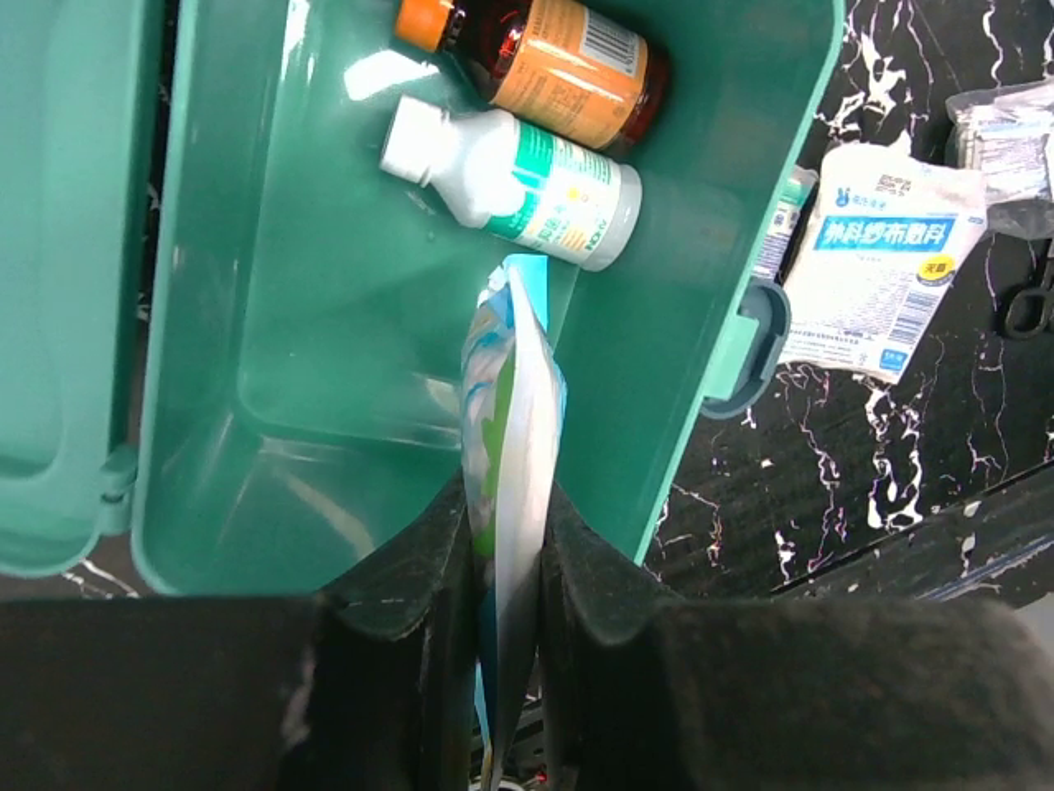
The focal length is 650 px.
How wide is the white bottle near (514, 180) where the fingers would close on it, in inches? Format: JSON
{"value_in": 1.6}
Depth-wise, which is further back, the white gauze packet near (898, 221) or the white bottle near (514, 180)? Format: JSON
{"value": "white gauze packet"}
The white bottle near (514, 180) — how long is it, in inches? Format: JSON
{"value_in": 3.9}
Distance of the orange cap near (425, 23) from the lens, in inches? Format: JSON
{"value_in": 8.7}
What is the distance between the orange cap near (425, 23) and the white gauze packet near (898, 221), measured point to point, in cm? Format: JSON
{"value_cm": 23.7}
